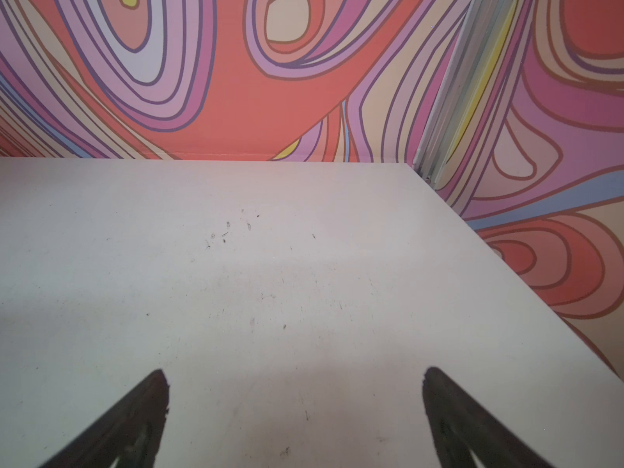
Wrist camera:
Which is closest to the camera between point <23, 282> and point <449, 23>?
point <23, 282>
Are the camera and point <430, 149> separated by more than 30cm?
yep
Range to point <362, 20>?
36.0cm
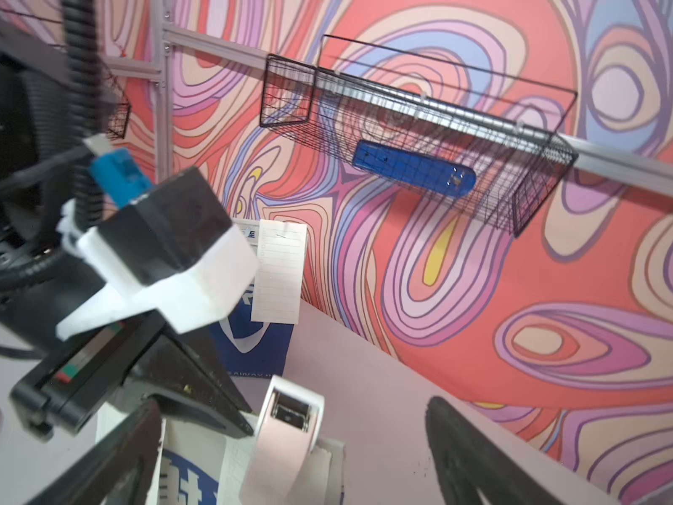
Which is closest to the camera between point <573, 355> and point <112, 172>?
point <112, 172>
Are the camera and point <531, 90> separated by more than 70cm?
nope
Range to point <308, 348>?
59.4cm
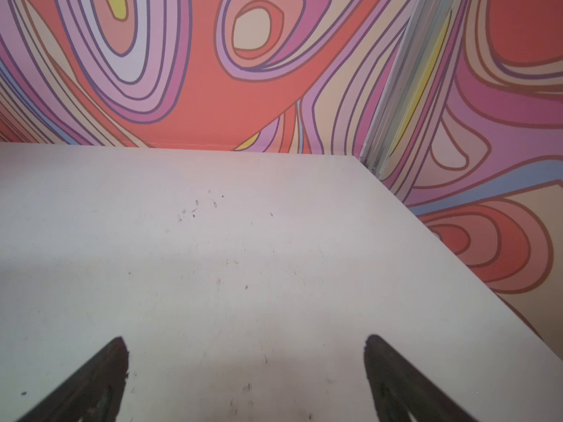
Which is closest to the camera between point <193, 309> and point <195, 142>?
point <193, 309>
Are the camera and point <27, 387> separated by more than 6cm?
yep
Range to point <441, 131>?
39.0cm
